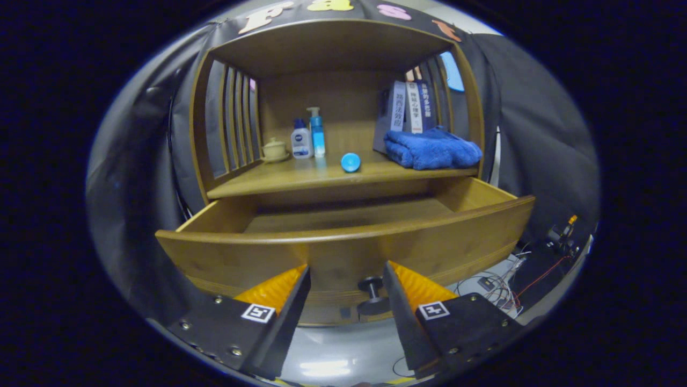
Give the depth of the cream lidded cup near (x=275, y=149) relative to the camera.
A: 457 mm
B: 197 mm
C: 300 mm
A: 457 mm
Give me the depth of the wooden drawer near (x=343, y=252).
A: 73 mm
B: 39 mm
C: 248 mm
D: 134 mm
D: 134 mm
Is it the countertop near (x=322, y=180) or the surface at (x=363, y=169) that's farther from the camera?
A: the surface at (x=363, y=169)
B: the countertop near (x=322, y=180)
A: the surface at (x=363, y=169)
